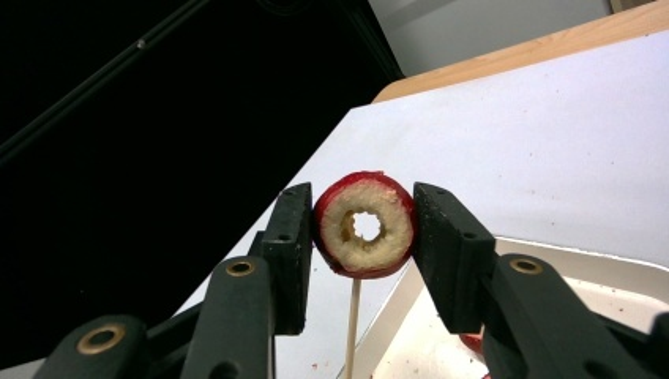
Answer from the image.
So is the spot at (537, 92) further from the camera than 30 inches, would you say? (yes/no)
no
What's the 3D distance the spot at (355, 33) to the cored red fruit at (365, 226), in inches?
47.6 inches
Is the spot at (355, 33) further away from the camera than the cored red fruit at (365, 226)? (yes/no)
yes
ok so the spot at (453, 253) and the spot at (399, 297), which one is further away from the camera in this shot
the spot at (399, 297)
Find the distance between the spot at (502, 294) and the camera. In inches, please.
2.4 inches
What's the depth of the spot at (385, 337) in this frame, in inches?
8.9 inches
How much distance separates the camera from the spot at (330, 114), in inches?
55.7 inches
